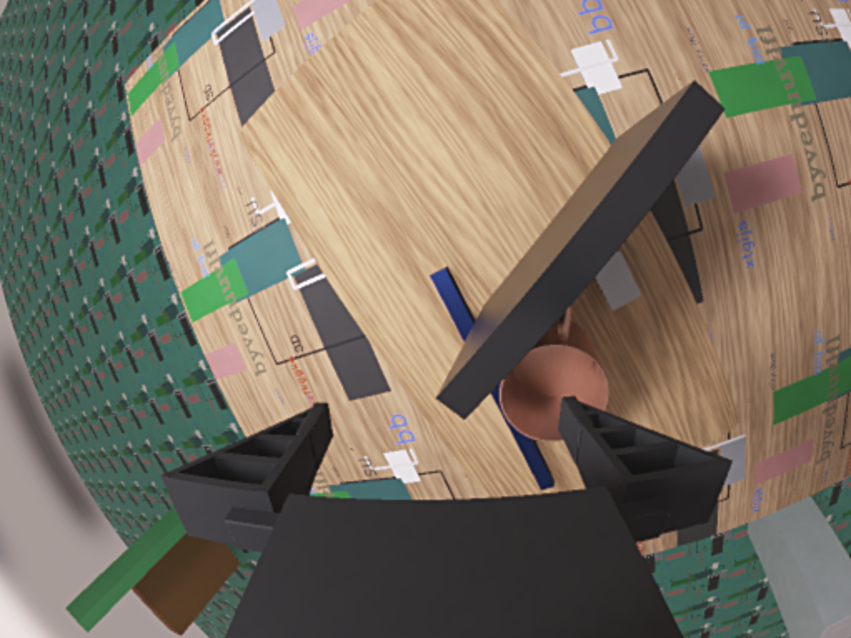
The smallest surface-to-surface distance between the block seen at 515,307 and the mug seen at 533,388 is 24 millimetres.
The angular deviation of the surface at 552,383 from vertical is 90°.
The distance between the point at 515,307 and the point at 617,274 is 203 millimetres.
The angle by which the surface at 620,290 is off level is 0°.
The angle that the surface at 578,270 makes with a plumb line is 90°.
